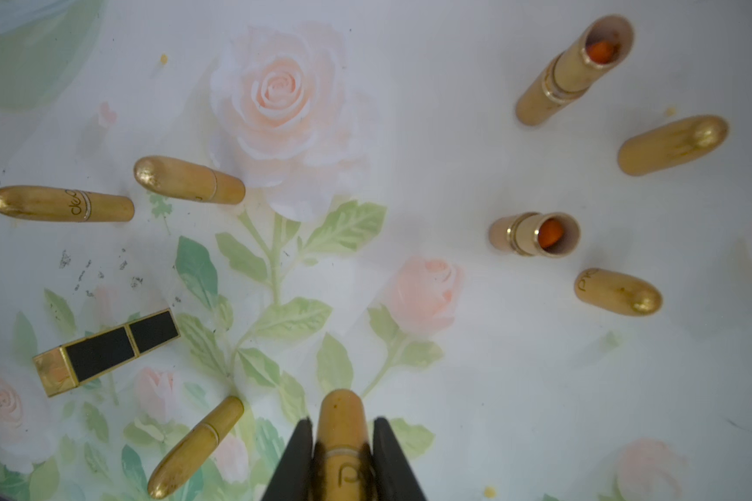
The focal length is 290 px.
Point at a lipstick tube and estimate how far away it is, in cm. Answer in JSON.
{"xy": [570, 74], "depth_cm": 11.5}
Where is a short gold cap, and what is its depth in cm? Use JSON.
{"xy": [686, 139], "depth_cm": 12.2}
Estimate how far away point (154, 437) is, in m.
0.24
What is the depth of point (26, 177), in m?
0.24
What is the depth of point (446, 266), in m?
0.18
